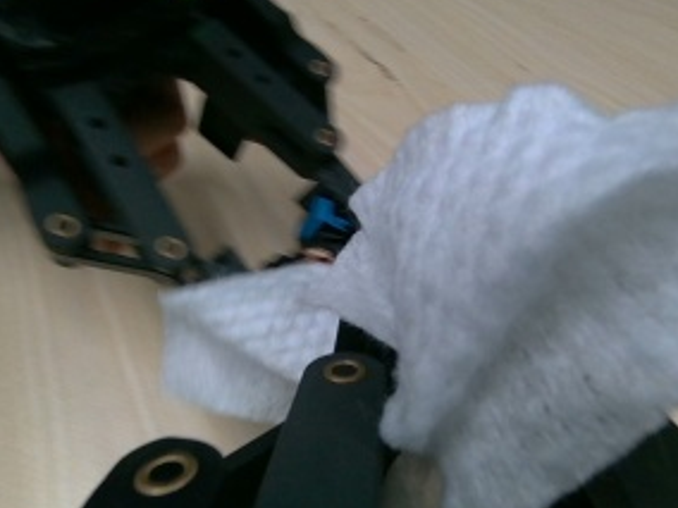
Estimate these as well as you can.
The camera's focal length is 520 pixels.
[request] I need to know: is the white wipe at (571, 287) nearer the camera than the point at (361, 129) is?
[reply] Yes.
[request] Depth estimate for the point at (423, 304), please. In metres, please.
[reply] The camera is 0.073 metres from the point at (423, 304).
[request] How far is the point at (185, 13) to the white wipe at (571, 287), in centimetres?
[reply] My estimate is 12.6 centimetres.
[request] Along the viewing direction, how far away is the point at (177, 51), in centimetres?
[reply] Its depth is about 14.7 centimetres.
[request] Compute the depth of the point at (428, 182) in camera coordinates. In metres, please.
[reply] Roughly 0.076 metres.
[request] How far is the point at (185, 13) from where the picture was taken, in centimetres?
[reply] Maybe 14.1 centimetres.
